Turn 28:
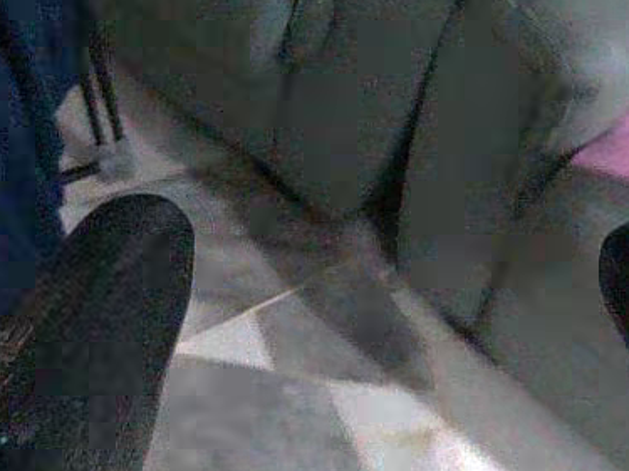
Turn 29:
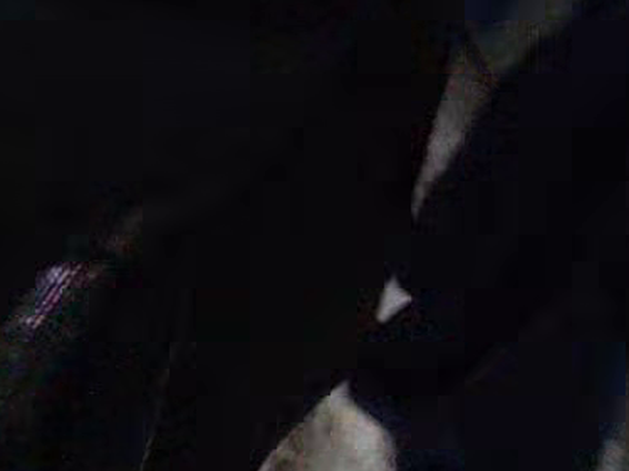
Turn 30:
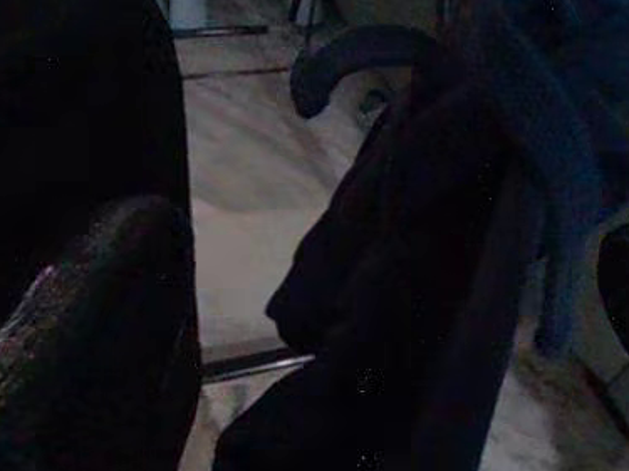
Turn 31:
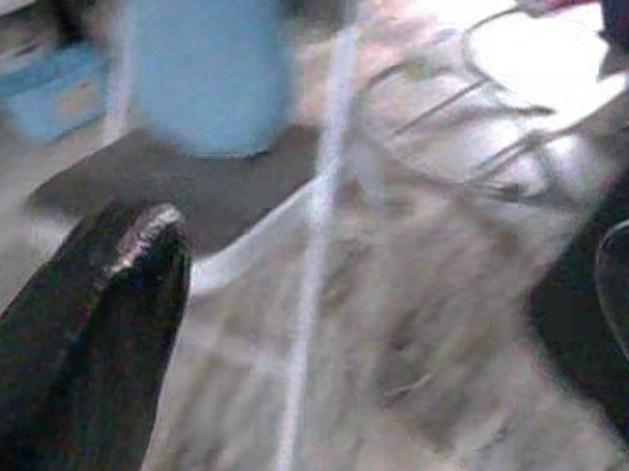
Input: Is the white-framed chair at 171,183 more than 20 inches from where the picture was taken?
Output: yes
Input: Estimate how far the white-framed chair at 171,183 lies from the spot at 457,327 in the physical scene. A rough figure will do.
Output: They're about 22 inches apart.
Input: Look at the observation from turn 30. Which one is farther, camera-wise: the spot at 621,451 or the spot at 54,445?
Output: Probably the spot at 621,451.
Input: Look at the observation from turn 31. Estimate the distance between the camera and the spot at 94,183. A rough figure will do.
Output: The depth is 37 inches.
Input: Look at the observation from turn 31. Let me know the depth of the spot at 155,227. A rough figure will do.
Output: Around 4 inches.
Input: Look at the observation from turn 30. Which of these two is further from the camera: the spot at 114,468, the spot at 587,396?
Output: The spot at 587,396 is deeper.
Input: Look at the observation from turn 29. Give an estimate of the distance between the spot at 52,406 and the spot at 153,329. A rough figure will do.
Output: Close to 1 inch.
